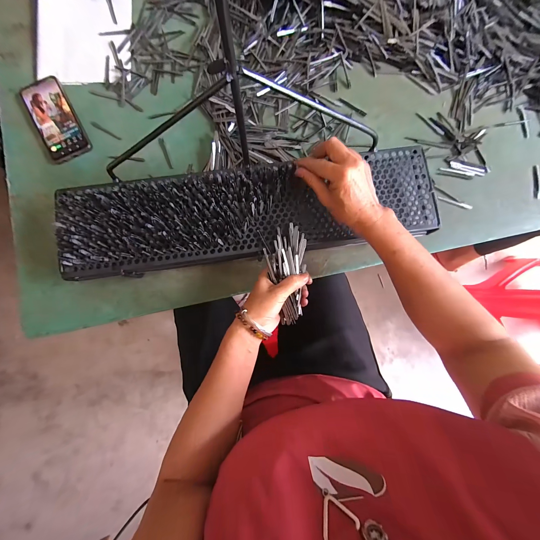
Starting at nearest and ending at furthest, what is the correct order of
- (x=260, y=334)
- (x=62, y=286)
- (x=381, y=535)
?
(x=381, y=535) → (x=260, y=334) → (x=62, y=286)

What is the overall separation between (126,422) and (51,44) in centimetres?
123.1

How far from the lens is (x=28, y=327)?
16.08 inches

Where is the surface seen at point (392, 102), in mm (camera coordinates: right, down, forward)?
(248, -340, 465)

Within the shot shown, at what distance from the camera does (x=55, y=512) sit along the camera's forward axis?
978mm

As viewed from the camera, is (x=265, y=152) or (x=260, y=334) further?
(x=265, y=152)

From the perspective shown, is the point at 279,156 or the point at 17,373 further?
the point at 17,373

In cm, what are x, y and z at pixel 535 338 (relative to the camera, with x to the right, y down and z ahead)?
(126.3, 32.5, 109.4)

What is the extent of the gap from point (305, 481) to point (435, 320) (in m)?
0.243

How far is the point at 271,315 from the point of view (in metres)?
0.314

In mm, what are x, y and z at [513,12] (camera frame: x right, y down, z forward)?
(513, -542, 484)

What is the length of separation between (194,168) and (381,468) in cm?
50.8

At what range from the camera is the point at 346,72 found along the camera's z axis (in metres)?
0.464

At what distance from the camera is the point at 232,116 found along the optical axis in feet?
1.461

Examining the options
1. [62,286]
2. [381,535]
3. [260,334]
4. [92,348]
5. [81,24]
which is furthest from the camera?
[92,348]

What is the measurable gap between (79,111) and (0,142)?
0.511 feet

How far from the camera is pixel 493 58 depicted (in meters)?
0.479

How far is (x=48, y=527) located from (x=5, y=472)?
1.047ft

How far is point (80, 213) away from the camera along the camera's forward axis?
1.131ft

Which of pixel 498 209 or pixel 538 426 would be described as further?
pixel 498 209

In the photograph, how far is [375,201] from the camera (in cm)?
30.7

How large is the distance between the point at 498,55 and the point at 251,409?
0.833 meters

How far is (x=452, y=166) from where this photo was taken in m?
0.452
